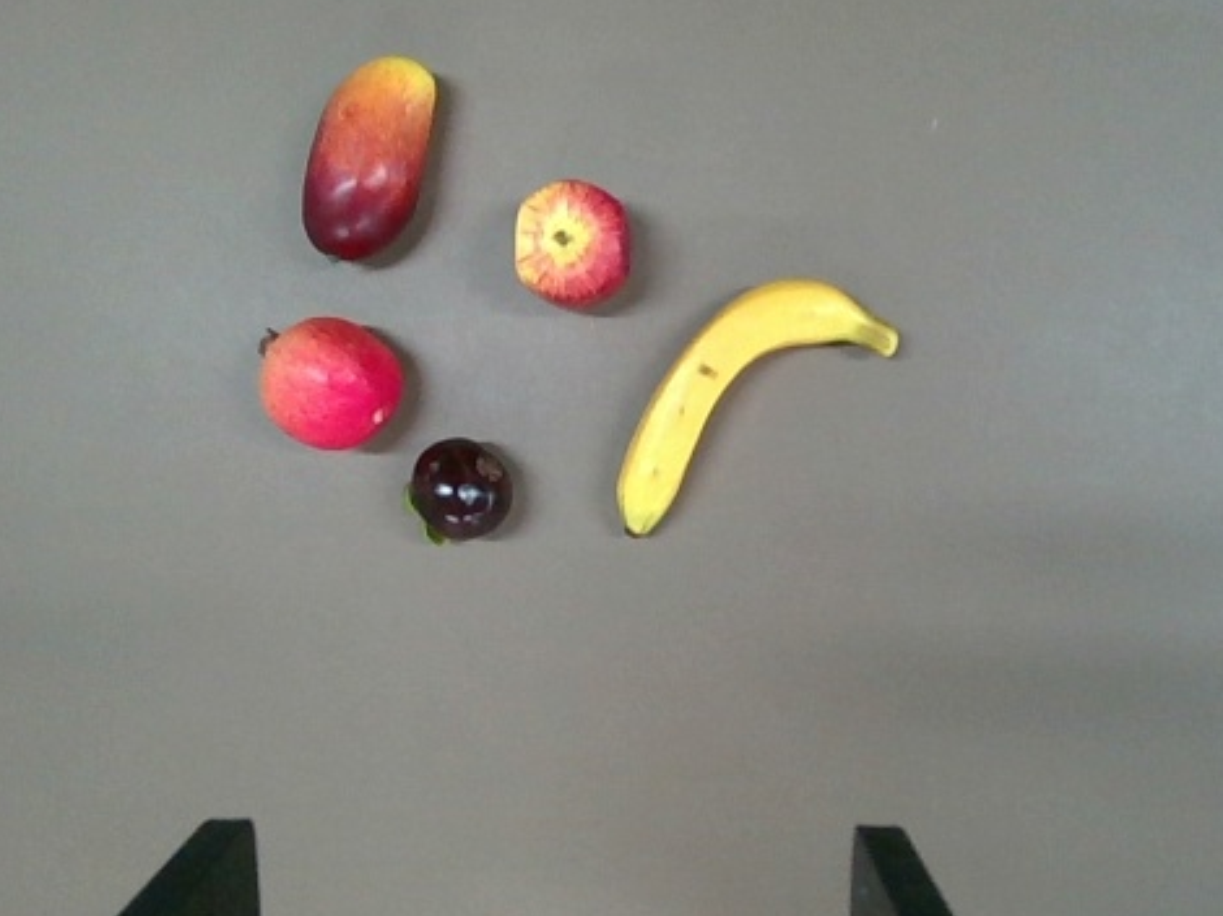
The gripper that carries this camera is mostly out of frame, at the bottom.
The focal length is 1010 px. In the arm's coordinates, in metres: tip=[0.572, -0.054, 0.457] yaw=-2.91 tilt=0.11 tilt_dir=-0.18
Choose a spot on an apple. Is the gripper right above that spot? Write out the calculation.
Apple: pixel (571, 222)
Going straight down, the gripper lands at: (674, 561)
Gap right in the image ~ -0.050 m
Gap up in the image ~ 0.194 m
Image right, in the arm's axes = (cos(yaw), sin(yaw)) = (cos(-2.91), sin(-2.91)) = (-0.973, -0.230)
Image up, in the arm's axes = (-sin(yaw), cos(yaw)) = (0.230, -0.973)
Move = gap right * image right + gap up * image up = -0.050 * (-0.973, -0.230) + 0.194 * (0.230, -0.973) = (0.093, -0.177) m
New position = tip + move = (0.572, -0.054) + (0.093, -0.177) = (0.665, -0.231) m
Distance to move = sqrt(0.093**2 + (-0.177)**2) = 0.200 m
Lined up (within 0.02 m)? 0.200 >= 0.02, so no
